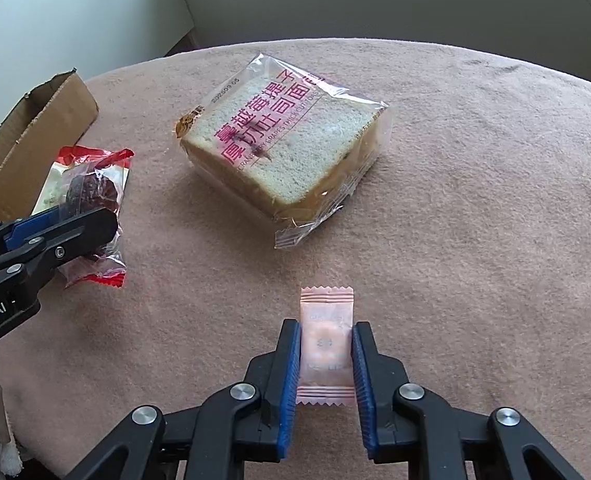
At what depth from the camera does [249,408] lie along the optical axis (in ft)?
0.243

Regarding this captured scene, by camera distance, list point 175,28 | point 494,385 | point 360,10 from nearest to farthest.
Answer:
point 494,385, point 360,10, point 175,28

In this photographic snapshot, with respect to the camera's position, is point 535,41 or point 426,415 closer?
point 426,415

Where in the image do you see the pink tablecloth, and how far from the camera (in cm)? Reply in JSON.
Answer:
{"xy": [503, 232], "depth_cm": 14.7}

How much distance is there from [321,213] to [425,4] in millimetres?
660

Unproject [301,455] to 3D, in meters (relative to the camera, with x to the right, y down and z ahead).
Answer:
(0.001, 0.093, 0.117)

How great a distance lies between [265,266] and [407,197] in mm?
86

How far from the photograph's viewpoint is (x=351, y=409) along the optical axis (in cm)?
12.3

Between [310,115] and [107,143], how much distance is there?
215 millimetres

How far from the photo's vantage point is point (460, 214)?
15.8cm

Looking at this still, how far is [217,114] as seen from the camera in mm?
180

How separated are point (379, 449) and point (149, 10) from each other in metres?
0.827

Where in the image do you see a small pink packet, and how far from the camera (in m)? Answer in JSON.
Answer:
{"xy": [326, 342], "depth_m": 0.126}

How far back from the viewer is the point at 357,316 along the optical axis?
0.468ft

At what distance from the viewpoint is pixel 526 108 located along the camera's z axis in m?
0.187

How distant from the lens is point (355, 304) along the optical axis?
146mm

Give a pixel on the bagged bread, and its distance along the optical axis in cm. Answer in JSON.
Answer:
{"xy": [284, 154], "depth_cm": 15.9}

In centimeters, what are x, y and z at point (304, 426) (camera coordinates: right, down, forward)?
(0.3, 8.1, 12.3)

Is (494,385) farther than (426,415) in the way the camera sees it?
Yes

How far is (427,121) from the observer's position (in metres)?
0.195
